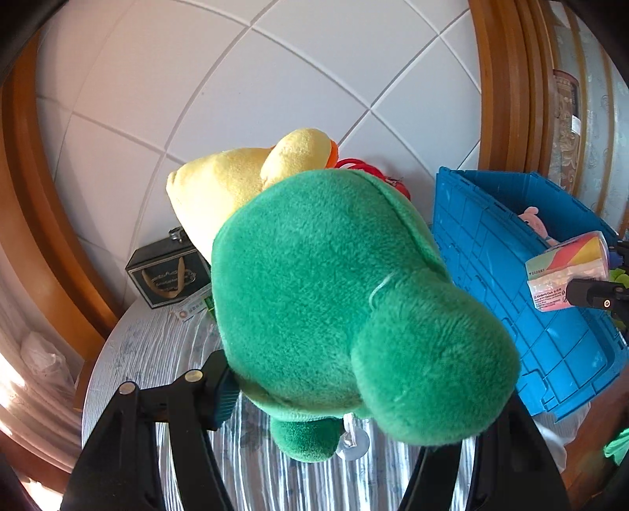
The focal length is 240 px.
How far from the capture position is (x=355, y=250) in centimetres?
6.9

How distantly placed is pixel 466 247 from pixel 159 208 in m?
0.82

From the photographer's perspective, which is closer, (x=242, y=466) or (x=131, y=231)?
(x=242, y=466)

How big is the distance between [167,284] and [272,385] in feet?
2.31

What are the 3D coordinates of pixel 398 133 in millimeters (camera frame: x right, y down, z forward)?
(261, -412, 636)

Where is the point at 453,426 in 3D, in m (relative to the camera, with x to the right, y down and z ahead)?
(0.036, 0.041, 0.044)

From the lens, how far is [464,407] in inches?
1.74

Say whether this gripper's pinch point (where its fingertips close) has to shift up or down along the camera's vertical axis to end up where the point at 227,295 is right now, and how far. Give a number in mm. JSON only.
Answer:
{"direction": "up", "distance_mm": 24}

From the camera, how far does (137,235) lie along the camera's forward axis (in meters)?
0.63

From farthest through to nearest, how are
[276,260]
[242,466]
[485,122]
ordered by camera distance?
[485,122] > [242,466] > [276,260]

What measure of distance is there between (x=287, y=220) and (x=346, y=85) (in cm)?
66.7

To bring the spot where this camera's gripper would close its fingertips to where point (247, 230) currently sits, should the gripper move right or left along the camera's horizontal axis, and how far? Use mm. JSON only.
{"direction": "left", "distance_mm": 23}

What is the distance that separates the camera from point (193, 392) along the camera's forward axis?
0.219 ft

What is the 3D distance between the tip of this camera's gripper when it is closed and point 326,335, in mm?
64

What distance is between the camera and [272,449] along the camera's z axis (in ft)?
1.13

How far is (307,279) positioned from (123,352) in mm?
787

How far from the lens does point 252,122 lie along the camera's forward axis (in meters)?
0.54

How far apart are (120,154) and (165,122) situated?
0.17 m

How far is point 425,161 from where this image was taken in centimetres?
71.2

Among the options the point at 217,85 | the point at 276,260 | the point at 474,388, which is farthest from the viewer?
the point at 217,85

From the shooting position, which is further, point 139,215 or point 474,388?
point 139,215

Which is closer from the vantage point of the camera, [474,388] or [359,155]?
[474,388]

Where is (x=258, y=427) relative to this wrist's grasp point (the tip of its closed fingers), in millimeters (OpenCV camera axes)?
(-105, 274, 250)

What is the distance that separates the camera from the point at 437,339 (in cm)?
5.2

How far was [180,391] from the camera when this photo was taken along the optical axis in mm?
66

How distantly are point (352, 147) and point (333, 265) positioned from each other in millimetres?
680

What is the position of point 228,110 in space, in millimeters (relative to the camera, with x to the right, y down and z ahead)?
(-221, -405, 508)
